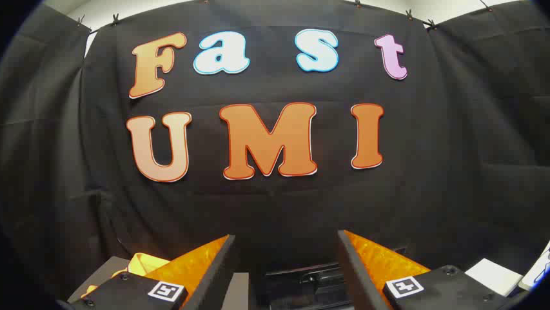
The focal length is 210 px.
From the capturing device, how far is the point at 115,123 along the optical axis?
71.4 cm

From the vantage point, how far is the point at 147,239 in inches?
31.79

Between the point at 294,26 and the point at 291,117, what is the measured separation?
0.509 meters

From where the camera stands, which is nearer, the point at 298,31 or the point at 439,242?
the point at 298,31

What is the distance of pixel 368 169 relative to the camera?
0.877 metres

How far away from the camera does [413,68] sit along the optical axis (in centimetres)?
88.2

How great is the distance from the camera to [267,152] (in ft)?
2.656

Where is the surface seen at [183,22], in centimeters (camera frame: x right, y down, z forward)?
(-45.0, -70.6, 71.3)

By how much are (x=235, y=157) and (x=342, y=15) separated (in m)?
0.990

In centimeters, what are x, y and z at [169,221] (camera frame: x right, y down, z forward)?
(-48.3, 34.8, 80.9)

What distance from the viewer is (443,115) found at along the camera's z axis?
0.921 meters

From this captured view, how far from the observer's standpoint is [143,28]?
680mm

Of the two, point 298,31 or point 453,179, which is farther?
point 453,179

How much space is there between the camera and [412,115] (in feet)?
2.922

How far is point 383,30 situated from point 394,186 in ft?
3.256

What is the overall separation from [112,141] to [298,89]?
87.1 cm

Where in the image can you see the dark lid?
[314,283]
